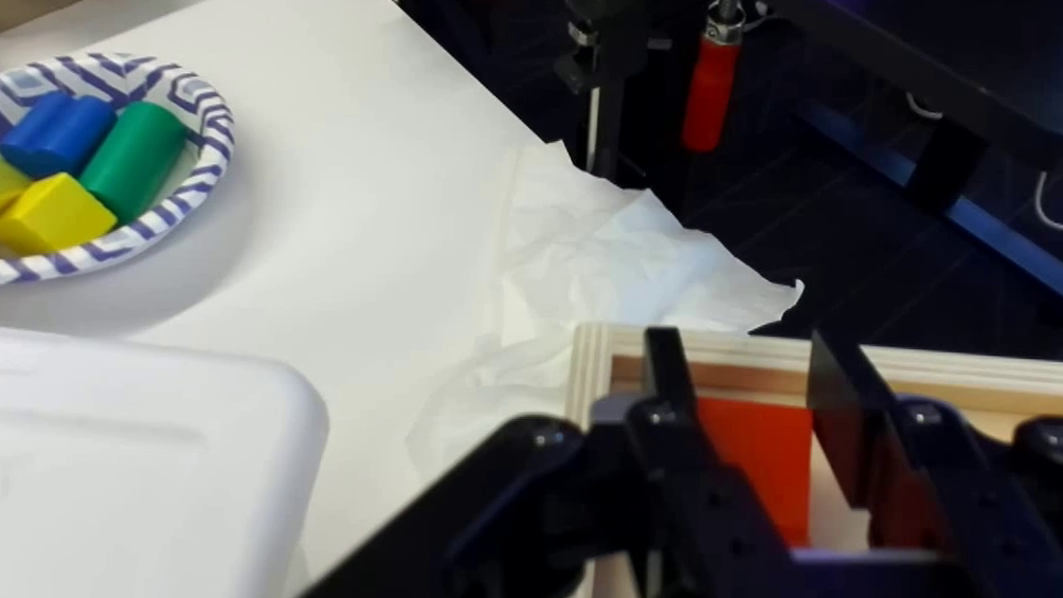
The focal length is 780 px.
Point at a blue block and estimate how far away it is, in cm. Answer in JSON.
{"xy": [53, 139], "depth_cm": 36.3}
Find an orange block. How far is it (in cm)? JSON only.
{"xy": [759, 435], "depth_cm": 15.7}
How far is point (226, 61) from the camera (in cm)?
46.6
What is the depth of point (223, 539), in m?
0.175
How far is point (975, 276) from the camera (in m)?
1.398
